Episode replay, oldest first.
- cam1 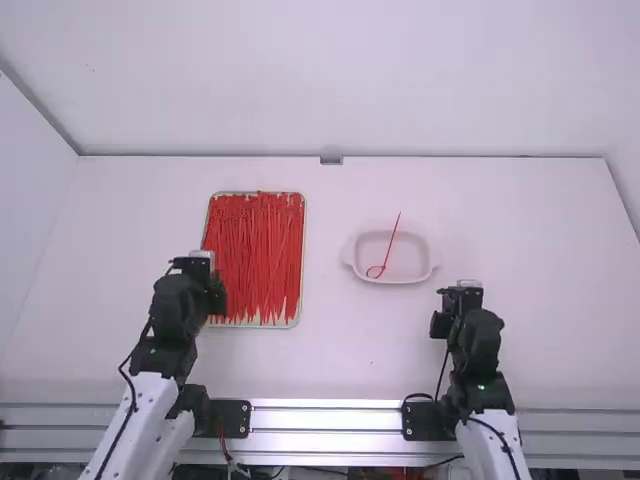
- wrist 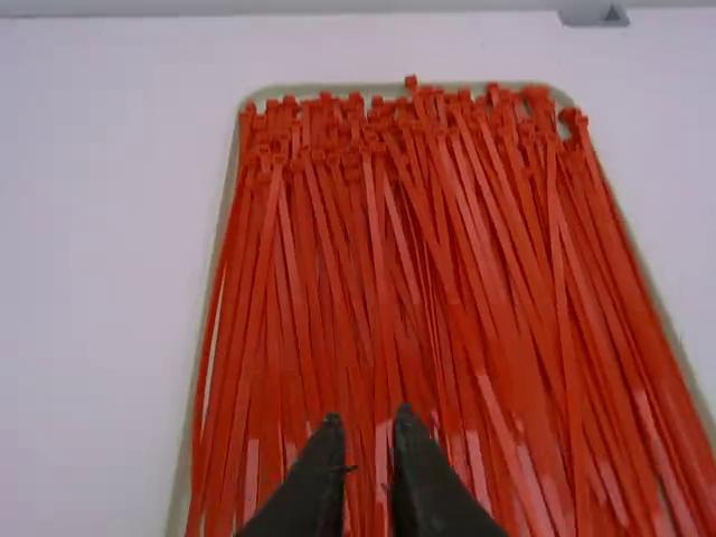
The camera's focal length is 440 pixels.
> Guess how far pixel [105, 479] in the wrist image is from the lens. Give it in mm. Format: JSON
{"answer_mm": 207}
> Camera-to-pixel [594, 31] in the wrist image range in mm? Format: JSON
{"answer_mm": 416}
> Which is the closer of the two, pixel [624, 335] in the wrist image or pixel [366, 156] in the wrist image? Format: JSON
{"answer": "pixel [624, 335] in the wrist image"}
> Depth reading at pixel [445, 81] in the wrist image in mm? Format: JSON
{"answer_mm": 372}
